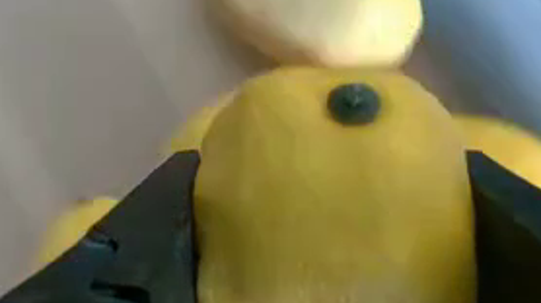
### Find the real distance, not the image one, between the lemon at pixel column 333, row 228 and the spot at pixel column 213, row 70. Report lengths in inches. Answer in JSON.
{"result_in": 5.8}

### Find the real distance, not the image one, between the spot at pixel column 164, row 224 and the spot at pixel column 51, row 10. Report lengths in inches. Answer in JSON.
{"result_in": 6.4}

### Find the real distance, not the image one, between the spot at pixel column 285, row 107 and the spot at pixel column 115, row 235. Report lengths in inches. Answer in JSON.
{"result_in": 1.3}

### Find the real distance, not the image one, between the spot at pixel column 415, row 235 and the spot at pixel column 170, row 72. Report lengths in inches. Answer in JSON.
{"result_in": 6.0}

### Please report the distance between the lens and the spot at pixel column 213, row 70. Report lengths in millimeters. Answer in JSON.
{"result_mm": 226}

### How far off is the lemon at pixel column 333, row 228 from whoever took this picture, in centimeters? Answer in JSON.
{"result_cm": 8.6}

